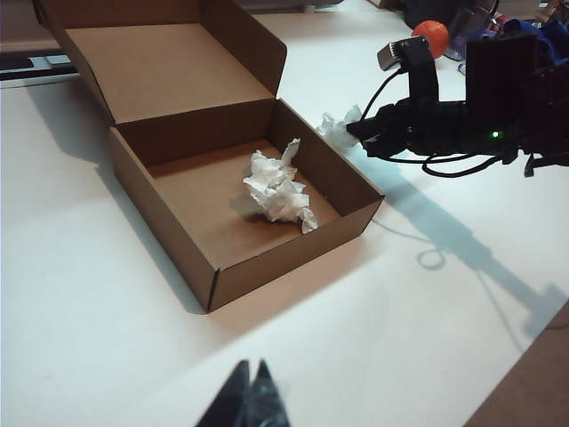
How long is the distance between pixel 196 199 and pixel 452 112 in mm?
283

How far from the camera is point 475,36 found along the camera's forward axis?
90.0 cm

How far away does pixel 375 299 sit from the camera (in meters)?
0.402

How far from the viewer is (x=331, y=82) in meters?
0.689

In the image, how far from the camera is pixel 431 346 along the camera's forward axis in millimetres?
382

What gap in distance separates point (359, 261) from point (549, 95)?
0.232 metres

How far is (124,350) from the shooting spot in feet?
0.995

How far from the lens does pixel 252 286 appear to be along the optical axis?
0.360 m

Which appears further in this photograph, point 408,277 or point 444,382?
point 408,277

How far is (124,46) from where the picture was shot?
1.549 feet

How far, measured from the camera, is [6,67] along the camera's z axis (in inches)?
19.04

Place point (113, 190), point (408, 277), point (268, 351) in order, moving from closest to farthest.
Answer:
1. point (268, 351)
2. point (113, 190)
3. point (408, 277)

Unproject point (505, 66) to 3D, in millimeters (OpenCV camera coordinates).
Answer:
(191, -133, 363)

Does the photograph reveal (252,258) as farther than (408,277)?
No

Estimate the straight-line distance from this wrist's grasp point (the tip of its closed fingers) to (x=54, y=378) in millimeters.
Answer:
251

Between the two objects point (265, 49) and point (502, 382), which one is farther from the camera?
point (265, 49)

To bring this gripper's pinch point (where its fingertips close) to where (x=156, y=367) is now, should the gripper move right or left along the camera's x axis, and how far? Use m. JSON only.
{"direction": "left", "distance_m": 0.092}

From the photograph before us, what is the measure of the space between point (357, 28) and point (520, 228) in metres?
0.572

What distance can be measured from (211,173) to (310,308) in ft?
0.627

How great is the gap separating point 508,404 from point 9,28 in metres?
0.702

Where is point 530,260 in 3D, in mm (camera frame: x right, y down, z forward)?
(301, 58, 512)

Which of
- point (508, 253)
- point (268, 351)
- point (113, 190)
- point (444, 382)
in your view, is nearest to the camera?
point (268, 351)

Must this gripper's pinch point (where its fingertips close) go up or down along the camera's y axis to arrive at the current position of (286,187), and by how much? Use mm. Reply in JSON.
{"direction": "up", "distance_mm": 66}

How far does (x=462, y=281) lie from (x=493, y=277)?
4.9 cm

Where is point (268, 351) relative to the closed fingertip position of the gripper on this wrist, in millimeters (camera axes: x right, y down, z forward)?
(-10, 76, 239)

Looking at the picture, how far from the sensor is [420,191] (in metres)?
0.547

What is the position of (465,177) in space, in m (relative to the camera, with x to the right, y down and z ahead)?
(0.257, -0.055, 0.602)
